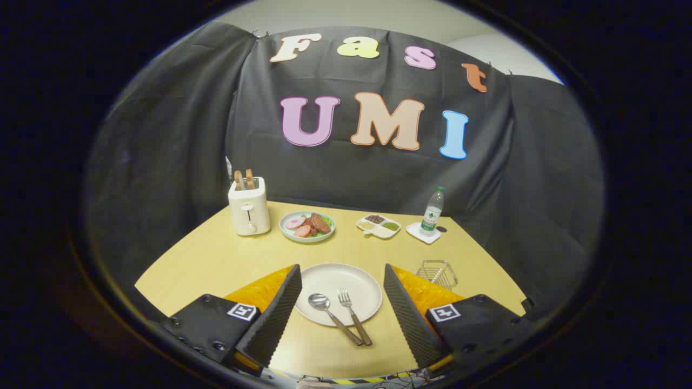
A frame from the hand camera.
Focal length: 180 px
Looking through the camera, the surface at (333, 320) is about 281 mm away.
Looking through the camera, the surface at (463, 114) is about 816 mm away.
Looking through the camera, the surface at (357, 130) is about 893 mm away.
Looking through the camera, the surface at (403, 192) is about 1007 mm away.
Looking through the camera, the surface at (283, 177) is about 983 mm away.
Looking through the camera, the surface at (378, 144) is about 918 mm away.
